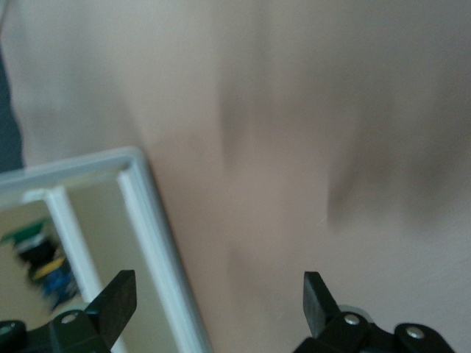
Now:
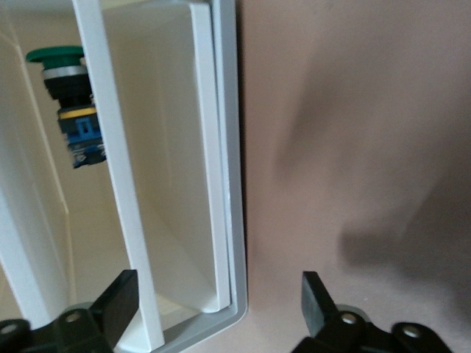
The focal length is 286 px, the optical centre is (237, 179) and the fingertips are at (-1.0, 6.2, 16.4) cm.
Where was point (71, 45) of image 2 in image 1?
[35, 219]
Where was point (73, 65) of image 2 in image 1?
[39, 233]
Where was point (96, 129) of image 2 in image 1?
[65, 273]
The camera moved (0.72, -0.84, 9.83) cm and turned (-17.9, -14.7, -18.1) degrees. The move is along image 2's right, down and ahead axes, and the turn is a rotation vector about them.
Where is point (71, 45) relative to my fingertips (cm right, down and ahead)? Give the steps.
Same point in image 1: (35, 219)
Lens distortion: small
Corrected for the turn = (35, 219) rotated by (17.9, 14.7, 18.1) degrees = (136, 82)
Disparity in x = 136 - 71 = 65 px
Pixels from centre = 136 - 237 = -101 px
Depth = (focal length * move right - pixels from centre * move ahead) / disparity = (286 * 0.72 - (-101) * 9.83) / 65 = (205.92 - (-992.83)) / 65 = 1198.75 / 65 = 18.4 cm
Right of the camera: about -10.8 cm
Down from the camera: about -8.8 cm
From the fingertips = (right, down, depth) - fingertips = (-10.8, -8.8, 18.4) - (-1.0, 6.2, 16.4) = (-9.8, -15.0, 2.0) cm
If I closed now, would that point be between the fingertips? no
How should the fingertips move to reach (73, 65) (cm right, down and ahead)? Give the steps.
Same point in image 1: (39, 233)
Lens distortion: small
Corrected for the turn = (39, 233) rotated by (17.9, 14.7, 18.1) degrees = (137, 96)
Disparity in x = 137 - 73 = 64 px
Pixels from centre = 137 - 237 = -100 px
Depth = (focal length * move right - pixels from centre * move ahead) / disparity = (286 * 0.72 - (-100) * 9.83) / 64 = (205.92 - (-983)) / 64 = 1188.92 / 64 = 18.6 cm
Right of the camera: about -10.8 cm
Down from the camera: about -7.5 cm
From the fingertips = (right, down, depth) - fingertips = (-10.8, -7.5, 18.6) - (-1.0, 6.2, 16.4) = (-9.8, -13.7, 2.2) cm
If I closed now, would that point be between the fingertips? no
